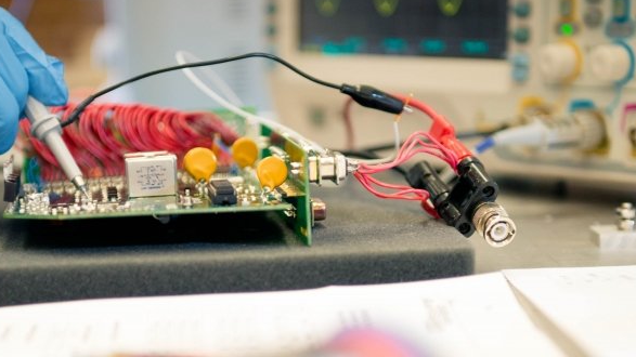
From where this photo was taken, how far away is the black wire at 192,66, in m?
Somewhere near 0.704 meters.
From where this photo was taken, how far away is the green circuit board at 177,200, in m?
Somewhere near 0.658 meters.
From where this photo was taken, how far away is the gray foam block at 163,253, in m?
Somewhere near 0.634 meters.
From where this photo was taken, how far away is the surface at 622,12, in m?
Somewhere near 0.821 meters.
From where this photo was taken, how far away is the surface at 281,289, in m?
Somewhere near 0.629 meters.
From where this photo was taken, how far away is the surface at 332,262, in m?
Somewhere near 0.628 meters.
